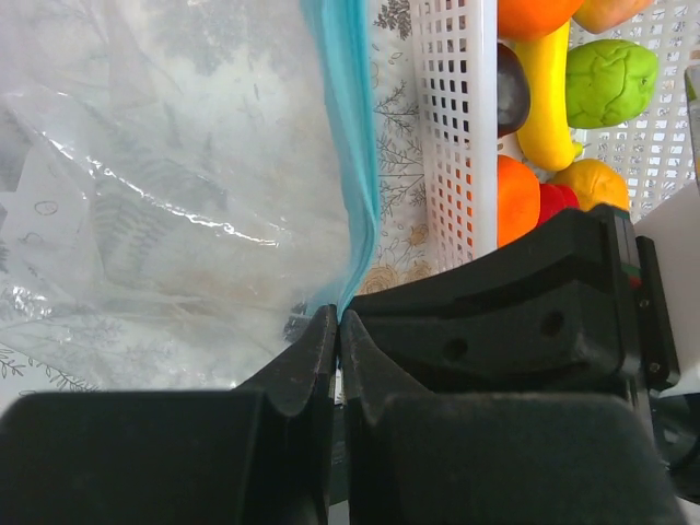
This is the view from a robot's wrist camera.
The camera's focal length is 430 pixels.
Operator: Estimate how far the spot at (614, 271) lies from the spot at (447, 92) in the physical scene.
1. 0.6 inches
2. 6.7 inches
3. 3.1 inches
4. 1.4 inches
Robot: 2
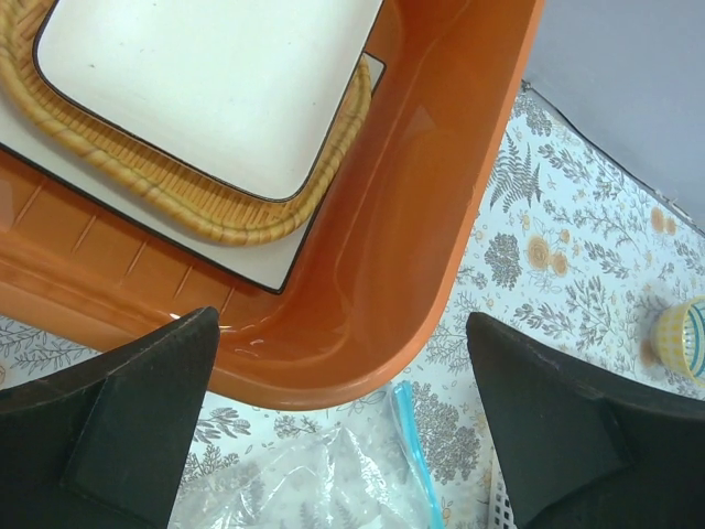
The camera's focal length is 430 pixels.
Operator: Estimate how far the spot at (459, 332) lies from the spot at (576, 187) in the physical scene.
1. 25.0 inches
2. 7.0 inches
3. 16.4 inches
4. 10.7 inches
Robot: 4
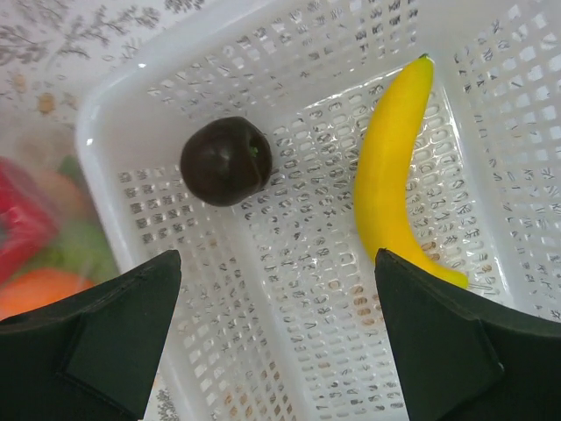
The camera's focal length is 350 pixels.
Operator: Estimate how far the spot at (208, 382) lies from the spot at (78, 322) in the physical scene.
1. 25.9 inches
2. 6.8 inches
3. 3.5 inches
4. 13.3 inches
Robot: 2
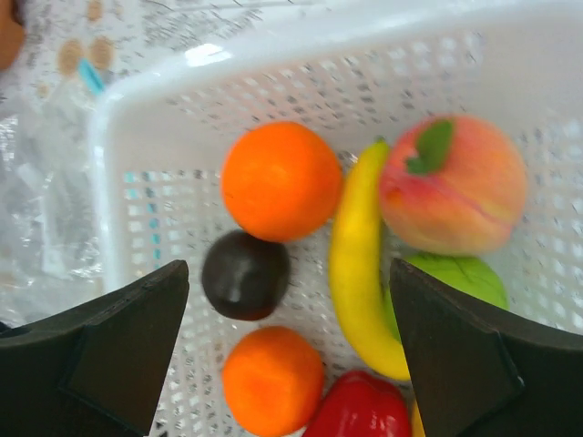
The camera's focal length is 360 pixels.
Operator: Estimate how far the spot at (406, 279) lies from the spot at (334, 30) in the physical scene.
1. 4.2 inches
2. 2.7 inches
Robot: 1
